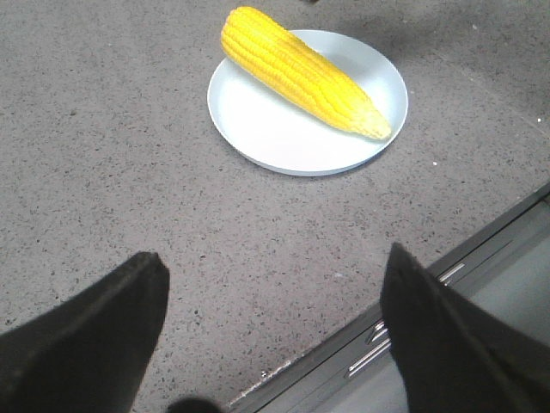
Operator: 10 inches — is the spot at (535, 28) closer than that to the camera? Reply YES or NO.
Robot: NO
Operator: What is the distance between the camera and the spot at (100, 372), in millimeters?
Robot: 83 millimeters
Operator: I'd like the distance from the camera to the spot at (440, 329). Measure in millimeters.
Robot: 86 millimeters
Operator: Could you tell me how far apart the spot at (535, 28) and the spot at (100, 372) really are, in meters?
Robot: 0.550 meters
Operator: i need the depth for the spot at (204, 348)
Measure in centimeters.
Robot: 28.0 centimeters
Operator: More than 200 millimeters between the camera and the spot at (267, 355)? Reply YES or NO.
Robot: YES
